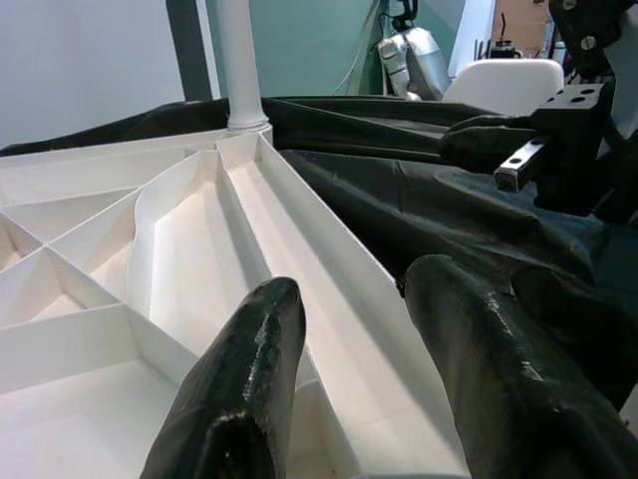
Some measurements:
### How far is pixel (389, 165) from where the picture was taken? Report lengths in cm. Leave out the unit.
32.4

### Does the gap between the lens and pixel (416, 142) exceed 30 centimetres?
yes

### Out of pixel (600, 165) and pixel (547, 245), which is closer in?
pixel (600, 165)

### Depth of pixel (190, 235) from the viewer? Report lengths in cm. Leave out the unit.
26.4

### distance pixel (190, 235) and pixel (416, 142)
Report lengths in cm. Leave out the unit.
23.1

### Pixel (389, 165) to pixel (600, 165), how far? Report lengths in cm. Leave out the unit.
15.3

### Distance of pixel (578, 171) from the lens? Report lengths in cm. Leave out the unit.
19.7

